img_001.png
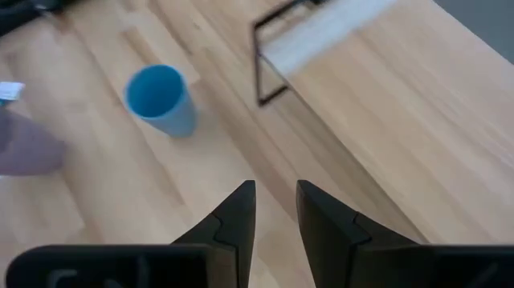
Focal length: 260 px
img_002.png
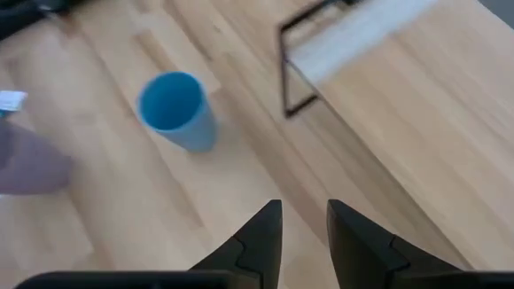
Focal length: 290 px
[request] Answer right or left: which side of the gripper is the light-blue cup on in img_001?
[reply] left
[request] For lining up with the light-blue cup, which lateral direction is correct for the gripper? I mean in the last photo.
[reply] left
